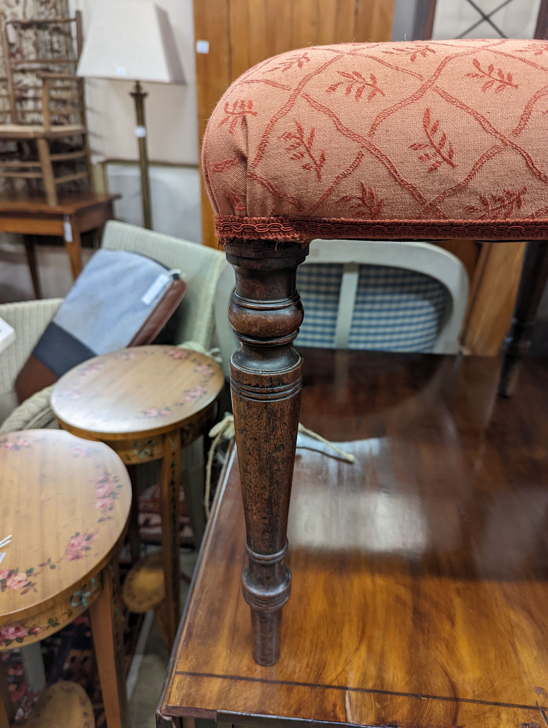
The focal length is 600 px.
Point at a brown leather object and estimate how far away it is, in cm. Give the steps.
Position in the image: (78, 352)
Opposite edges: (15, 379), (185, 292)
Size in pixels = sqrt((185 - 15)^2 + (379 - 292)^2) = 191 px
Real size: about 41.9 cm
Distance from the camera = focal length * real size / size in pixels = 600 * 41.9 / 191 = 131.6 cm
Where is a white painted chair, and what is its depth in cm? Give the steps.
Position in the image: (369, 297)
Opposite edges: (215, 308), (466, 293)
Size in pixels = sqrt((466 - 215)^2 + (308 - 293)^2) = 251 px
Real size: about 49.8 cm
Distance from the camera = focal length * real size / size in pixels = 600 * 49.8 / 251 = 119.0 cm
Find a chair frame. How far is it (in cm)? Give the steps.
Position in the image: (348, 293)
Opposite edges: (215, 303), (466, 273)
Size in pixels = sqrt((466 - 215)^2 + (303 - 273)^2) = 253 px
Real size: about 47.8 cm
Distance from the camera = focal length * real size / size in pixels = 600 * 47.8 / 253 = 113.4 cm
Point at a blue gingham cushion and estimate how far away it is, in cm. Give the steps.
Position in the image: (375, 308)
Opposite edges: (303, 302), (444, 314)
Size in pixels = sqrt((444 - 303)^2 + (314 - 302)^2) = 142 px
Real size: about 28.8 cm
Distance from the camera = focal length * real size / size in pixels = 600 * 28.8 / 142 = 121.7 cm
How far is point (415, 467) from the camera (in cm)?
93.2
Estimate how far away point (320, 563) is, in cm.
78.2
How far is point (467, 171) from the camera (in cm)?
51.3
